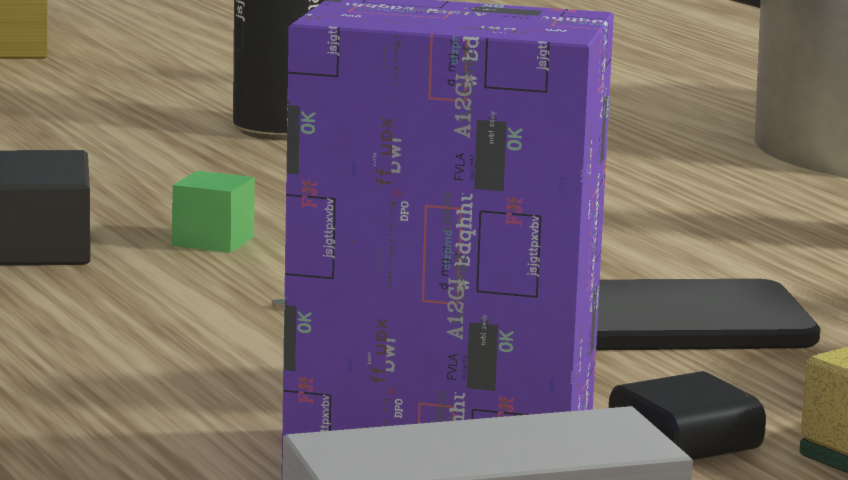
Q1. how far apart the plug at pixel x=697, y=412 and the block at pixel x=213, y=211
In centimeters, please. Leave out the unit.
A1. 31.6

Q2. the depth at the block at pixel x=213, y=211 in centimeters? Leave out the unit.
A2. 109.8

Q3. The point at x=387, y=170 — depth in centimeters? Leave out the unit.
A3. 78.9

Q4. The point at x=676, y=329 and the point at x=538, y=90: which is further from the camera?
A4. point at x=676, y=329

